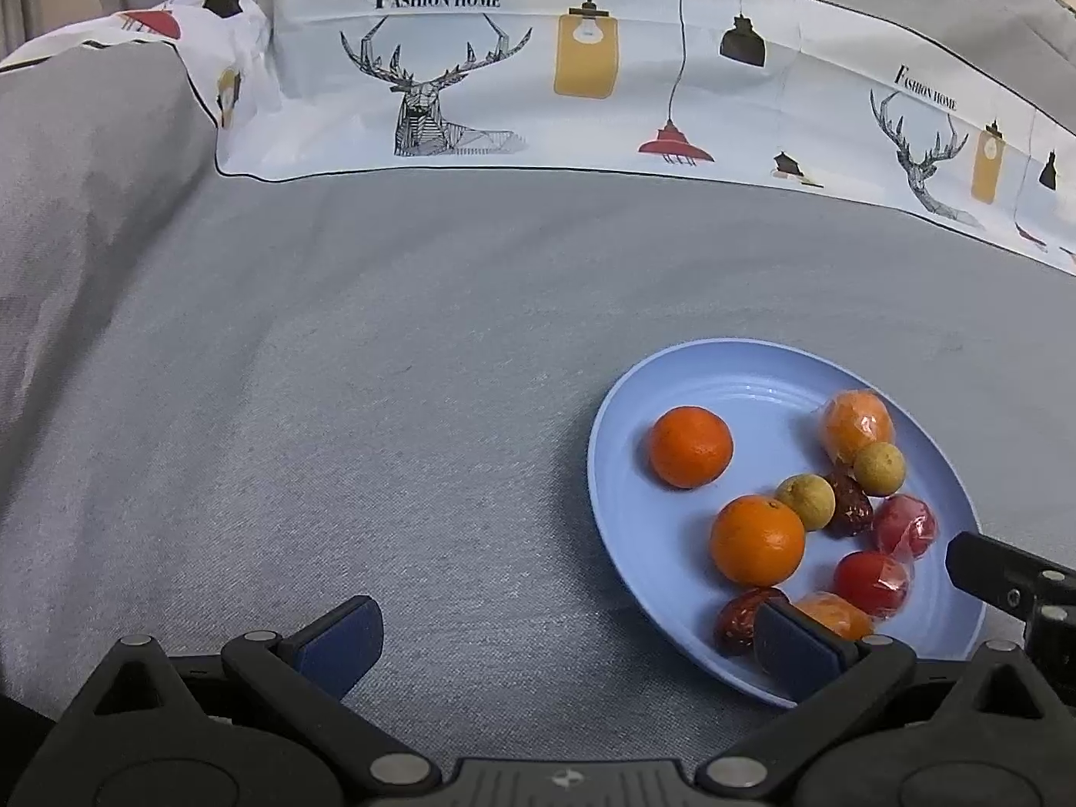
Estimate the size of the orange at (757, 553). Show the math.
Real span ≈ 3.5 cm
Opposite edges: (757, 495), (757, 586)
Span in the image = 586 − 495 = 91 px
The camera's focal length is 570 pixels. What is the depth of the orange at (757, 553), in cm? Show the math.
Distance from the camera = focal length × real span ÷ span in the image = 570 × 3.5 ÷ 91 = 21.9 cm
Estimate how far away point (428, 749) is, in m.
0.17
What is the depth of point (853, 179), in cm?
56.3
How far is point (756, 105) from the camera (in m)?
0.52
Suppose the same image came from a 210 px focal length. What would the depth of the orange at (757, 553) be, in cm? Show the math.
Distance from the camera = focal length × real span ÷ span in the image = 210 × 3.5 ÷ 91 = 8.1 cm
